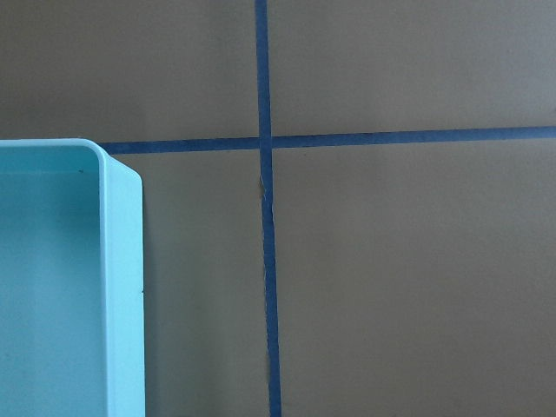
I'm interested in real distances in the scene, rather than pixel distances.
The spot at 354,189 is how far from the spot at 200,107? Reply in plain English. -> Best guess: 6.0 inches.
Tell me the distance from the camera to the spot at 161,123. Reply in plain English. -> 13.6 inches, roughly.
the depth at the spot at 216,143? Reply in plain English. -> Around 13.7 inches.
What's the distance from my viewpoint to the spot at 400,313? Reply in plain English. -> Close to 14.0 inches.
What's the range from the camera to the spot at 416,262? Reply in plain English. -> That's 14.0 inches.
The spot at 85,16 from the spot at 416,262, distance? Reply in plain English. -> ~14.1 inches
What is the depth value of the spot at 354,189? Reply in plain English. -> That's 13.9 inches.
